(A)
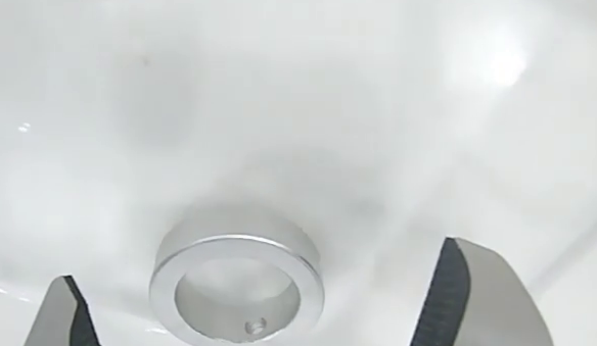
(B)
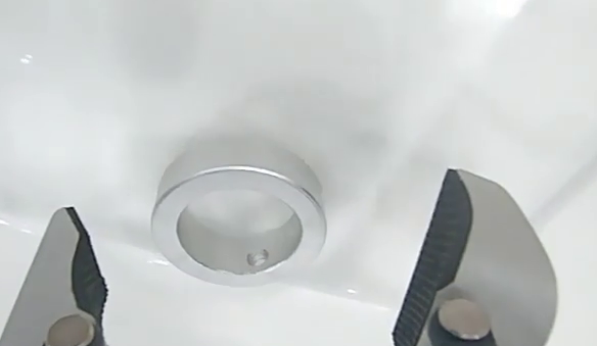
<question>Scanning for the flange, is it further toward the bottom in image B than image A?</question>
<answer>No</answer>
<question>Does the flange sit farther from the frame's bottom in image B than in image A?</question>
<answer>Yes</answer>
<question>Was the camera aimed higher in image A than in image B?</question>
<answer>Yes</answer>
